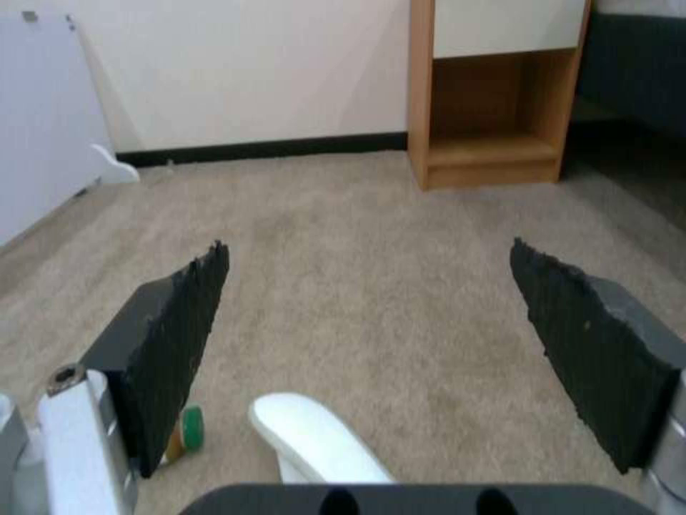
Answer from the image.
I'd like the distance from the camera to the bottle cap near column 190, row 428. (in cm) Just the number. 45.9
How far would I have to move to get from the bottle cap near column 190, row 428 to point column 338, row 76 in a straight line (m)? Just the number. 0.999
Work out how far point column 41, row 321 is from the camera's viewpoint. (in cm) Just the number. 69.6
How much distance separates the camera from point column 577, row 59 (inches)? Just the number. 34.5
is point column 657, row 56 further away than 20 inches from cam Yes
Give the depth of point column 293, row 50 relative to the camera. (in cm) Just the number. 117.0
